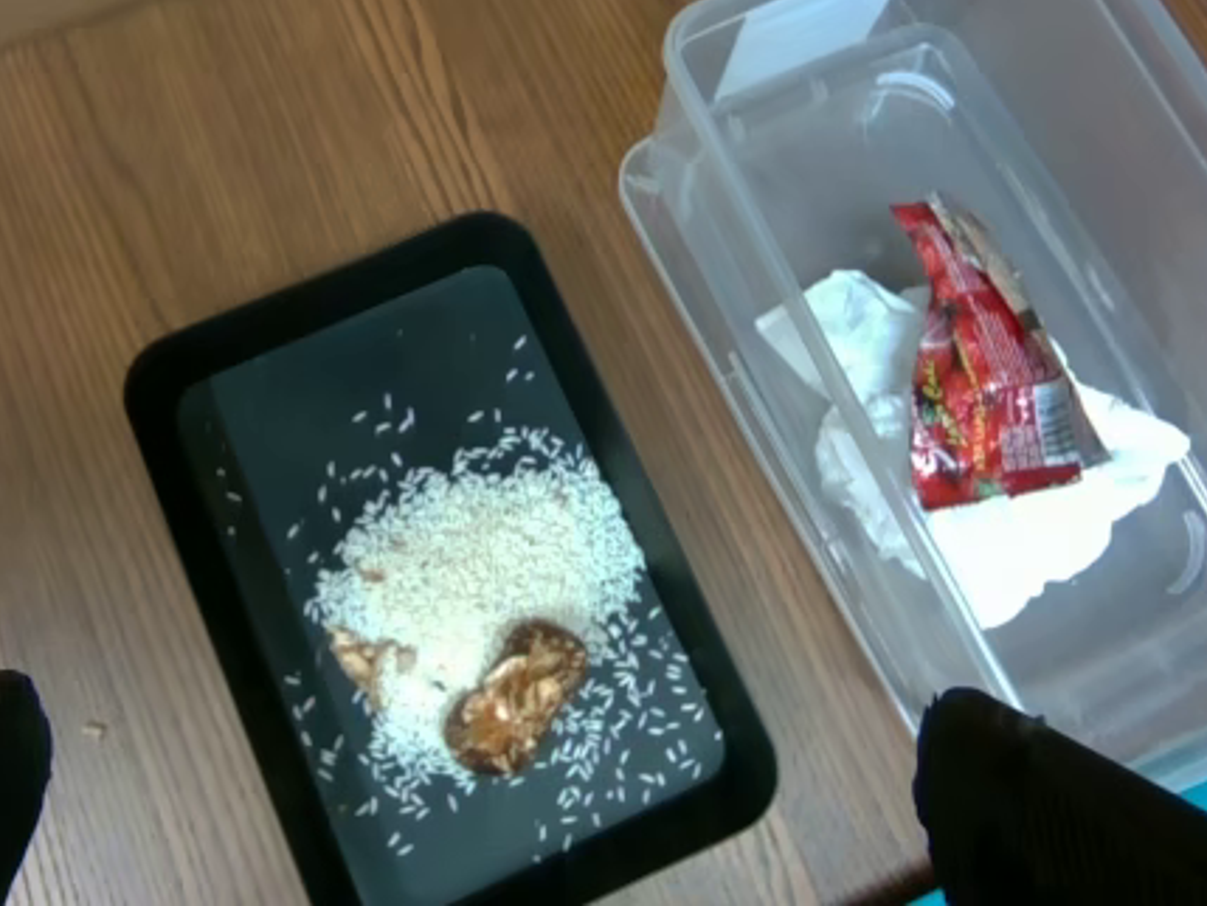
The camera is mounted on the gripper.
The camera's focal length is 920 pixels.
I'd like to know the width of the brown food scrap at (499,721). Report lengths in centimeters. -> 3.3
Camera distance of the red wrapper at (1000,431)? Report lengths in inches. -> 14.1
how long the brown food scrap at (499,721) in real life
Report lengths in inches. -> 2.7
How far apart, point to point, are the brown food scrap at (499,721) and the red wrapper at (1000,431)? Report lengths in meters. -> 0.233
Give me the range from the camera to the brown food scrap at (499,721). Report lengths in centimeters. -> 38.0
